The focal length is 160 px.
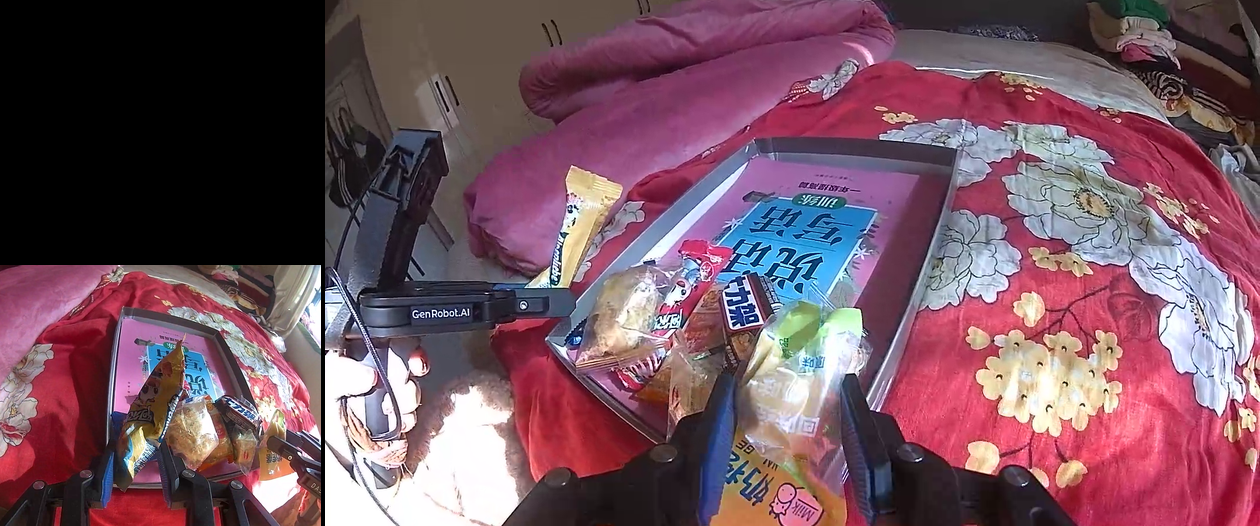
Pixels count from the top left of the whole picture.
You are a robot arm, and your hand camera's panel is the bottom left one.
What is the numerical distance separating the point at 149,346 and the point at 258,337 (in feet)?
1.727

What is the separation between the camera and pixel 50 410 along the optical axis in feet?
0.523

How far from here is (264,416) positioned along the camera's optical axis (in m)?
0.270

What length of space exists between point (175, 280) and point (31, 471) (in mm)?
988

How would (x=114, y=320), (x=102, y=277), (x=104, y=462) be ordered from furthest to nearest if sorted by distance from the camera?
(x=102, y=277)
(x=114, y=320)
(x=104, y=462)

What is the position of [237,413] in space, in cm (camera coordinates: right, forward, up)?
(9.4, 17.8, -2.1)

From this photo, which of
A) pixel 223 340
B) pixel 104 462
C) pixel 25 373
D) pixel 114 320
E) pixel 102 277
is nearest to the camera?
pixel 104 462

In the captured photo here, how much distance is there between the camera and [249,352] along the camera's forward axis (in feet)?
1.316

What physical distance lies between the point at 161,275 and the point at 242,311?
482 mm

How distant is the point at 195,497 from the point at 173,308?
45.1cm

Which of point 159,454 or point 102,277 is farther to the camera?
point 102,277

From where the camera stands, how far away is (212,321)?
1.450 ft

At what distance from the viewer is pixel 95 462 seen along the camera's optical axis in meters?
0.085

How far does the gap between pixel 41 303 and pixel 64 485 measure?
275 mm

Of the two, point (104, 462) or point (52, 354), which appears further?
point (52, 354)

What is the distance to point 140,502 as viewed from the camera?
136 mm

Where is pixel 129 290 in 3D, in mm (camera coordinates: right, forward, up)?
(-81, 398, 316)

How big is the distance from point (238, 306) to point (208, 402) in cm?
172.2

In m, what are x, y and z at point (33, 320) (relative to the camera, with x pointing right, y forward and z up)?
(-0.191, 0.168, 0.121)

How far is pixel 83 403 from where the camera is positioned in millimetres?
179

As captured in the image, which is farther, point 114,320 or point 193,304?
point 193,304

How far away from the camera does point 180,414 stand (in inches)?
5.68

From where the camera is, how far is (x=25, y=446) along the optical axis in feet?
0.408
